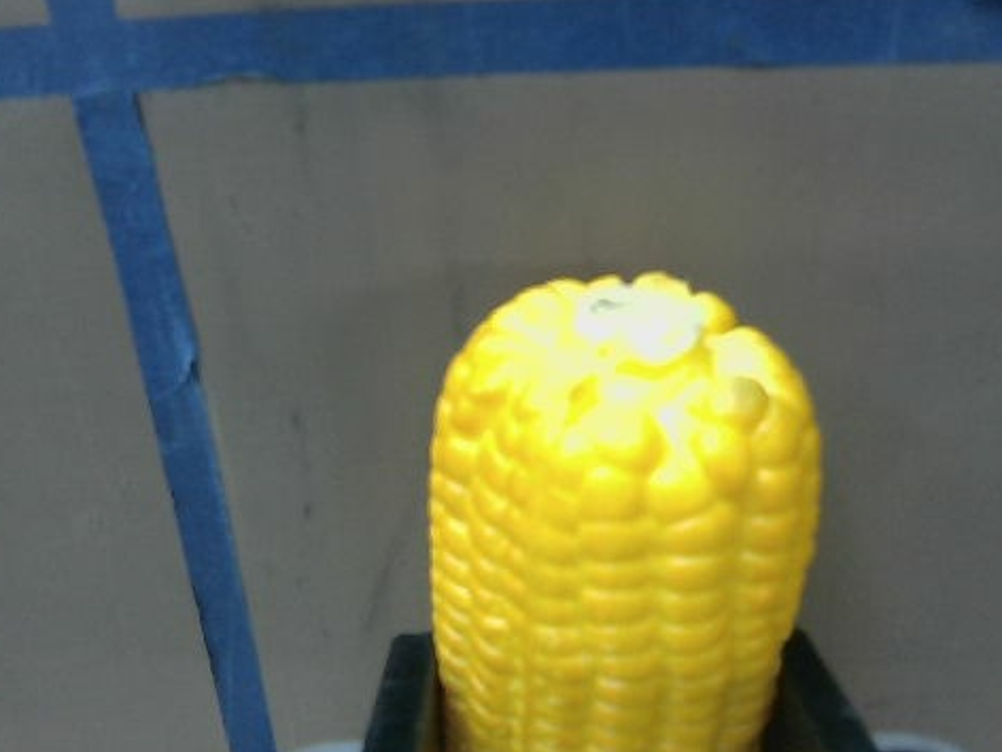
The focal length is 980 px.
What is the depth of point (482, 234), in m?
0.147
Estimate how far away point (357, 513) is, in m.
0.171
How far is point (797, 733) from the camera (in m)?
0.130
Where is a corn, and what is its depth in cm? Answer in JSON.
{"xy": [625, 481], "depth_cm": 10.7}
